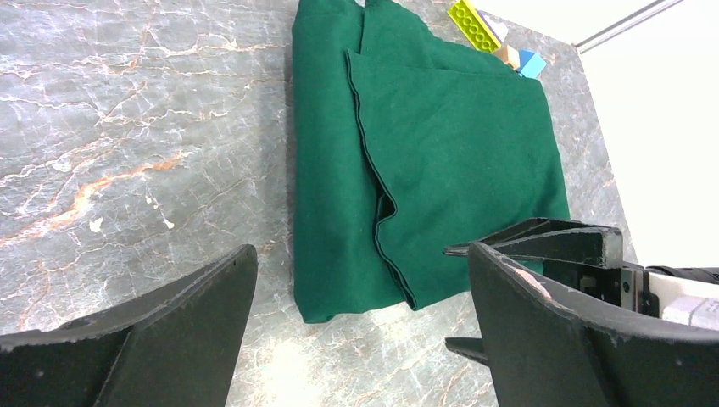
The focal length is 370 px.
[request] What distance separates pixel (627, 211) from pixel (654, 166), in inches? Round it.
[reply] About 4 inches.
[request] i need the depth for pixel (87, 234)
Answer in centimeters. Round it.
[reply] Roughly 26 centimeters.
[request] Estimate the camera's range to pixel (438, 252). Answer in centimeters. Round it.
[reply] Estimated at 37 centimeters.
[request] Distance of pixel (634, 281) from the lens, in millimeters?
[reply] 217 millimeters or so.
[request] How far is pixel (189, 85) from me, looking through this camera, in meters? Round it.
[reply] Roughly 0.32 meters from the viewpoint.
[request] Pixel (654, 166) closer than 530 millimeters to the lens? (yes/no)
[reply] no
